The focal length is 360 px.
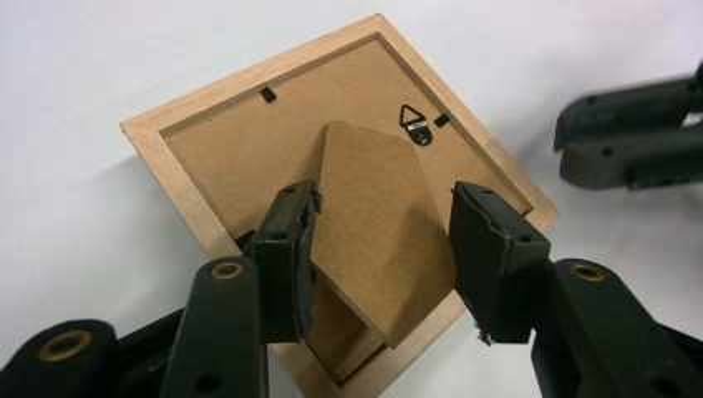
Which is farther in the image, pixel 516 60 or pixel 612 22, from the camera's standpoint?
pixel 612 22

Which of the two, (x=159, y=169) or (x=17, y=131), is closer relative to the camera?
(x=159, y=169)

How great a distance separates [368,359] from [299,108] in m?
0.091

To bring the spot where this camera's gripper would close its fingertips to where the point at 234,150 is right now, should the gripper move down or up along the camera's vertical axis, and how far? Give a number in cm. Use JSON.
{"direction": "up", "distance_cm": 1.9}

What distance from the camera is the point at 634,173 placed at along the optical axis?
11.9 centimetres

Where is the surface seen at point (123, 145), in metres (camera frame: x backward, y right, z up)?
(-0.157, -0.100, 0.024)

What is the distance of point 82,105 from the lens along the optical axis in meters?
0.161

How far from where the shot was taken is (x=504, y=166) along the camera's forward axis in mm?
146

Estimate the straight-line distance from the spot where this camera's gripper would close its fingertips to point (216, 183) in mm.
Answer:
55

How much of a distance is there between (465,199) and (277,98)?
84 mm

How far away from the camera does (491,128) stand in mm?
198

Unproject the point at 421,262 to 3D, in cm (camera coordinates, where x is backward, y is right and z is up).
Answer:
(-8.9, 1.7, -1.6)

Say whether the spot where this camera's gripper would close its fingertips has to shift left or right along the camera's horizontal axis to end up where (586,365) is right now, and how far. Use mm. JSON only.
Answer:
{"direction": "right", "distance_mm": 23}

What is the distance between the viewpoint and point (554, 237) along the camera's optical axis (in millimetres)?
176

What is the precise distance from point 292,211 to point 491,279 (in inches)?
1.70

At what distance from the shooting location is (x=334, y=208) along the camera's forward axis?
0.308ft

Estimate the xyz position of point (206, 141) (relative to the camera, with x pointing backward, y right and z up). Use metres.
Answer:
(-0.121, -0.049, 0.019)

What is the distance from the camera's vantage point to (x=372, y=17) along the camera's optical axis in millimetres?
162

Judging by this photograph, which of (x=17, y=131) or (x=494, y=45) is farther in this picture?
(x=494, y=45)

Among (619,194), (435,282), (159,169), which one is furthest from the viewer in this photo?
(619,194)

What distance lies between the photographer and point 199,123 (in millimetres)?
123

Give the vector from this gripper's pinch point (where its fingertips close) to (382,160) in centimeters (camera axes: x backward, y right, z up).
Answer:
(-0.7, 0.0, 1.5)

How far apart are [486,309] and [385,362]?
41 mm

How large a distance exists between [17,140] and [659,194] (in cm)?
31.6

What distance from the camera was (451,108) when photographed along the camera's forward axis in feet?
0.500

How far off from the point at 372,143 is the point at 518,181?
0.064 meters

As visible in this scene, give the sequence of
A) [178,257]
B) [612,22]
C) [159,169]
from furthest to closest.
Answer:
[612,22] → [178,257] → [159,169]
